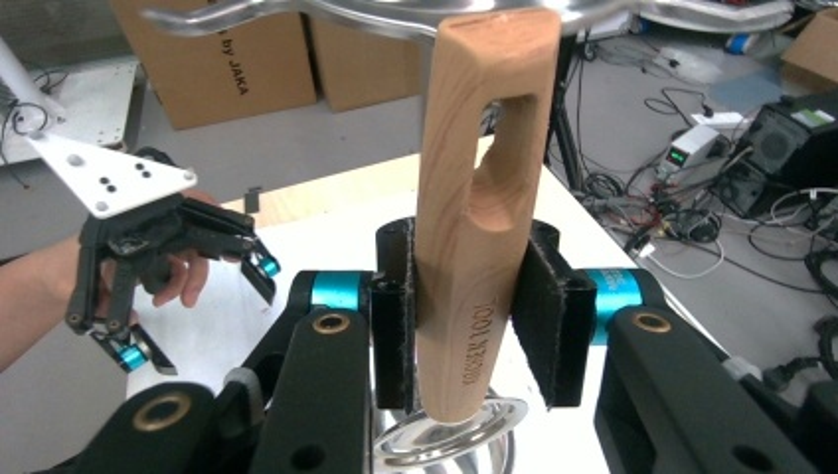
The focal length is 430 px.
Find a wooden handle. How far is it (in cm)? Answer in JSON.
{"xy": [497, 50], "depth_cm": 6.4}
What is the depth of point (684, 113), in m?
1.993
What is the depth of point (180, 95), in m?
1.798
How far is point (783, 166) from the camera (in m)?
1.321
